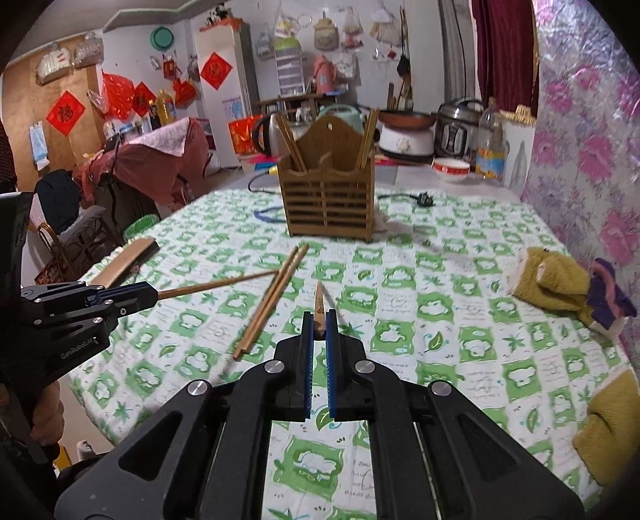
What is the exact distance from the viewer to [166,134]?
4.543 ft

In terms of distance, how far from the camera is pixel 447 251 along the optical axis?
0.345 meters

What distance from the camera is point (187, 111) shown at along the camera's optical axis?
2427 mm

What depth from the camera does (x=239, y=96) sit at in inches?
79.64

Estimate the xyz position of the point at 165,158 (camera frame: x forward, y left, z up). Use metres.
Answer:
(1.447, 1.139, 0.719)

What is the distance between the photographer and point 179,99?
84.84 inches

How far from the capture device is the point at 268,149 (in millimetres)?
1115

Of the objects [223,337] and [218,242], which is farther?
[218,242]

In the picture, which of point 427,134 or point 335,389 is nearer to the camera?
point 335,389

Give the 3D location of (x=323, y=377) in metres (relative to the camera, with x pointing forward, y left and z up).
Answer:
(0.201, -0.002, -0.108)

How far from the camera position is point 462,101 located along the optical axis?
0.733 m

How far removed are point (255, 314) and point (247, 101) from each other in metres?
2.575

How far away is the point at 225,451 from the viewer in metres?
0.038

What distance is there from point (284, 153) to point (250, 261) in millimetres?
905

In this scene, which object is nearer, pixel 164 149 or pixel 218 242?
pixel 218 242

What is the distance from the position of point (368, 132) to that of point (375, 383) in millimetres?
293

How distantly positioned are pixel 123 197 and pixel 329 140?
2281 mm
